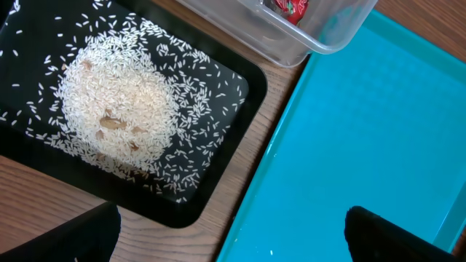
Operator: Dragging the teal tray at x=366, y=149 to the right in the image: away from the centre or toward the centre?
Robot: Away from the centre
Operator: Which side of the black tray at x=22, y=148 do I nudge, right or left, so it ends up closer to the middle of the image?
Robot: Left
